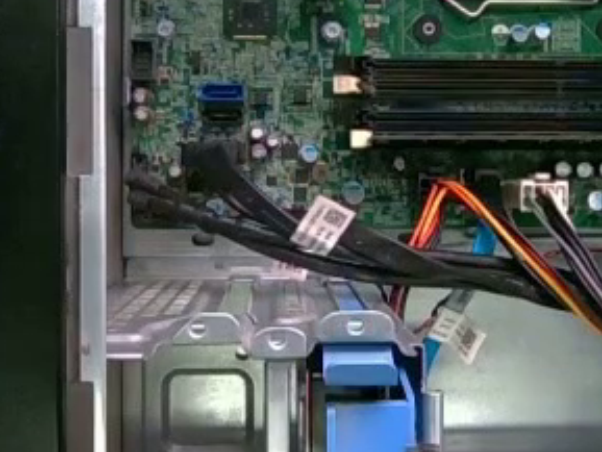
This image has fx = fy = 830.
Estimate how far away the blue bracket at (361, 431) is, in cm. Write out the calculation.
Real span ≈ 2.1 cm
Edge pixels: (326, 432), (416, 431)
Span in the image = √((416 − 326)² + (432 − 431)²) = 90 px
Depth = focal length × real span / span in the image = 830 × 2.1 / 90 = 19.4 cm
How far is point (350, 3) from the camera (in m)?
0.33
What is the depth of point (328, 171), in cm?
32.9
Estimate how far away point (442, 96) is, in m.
0.32
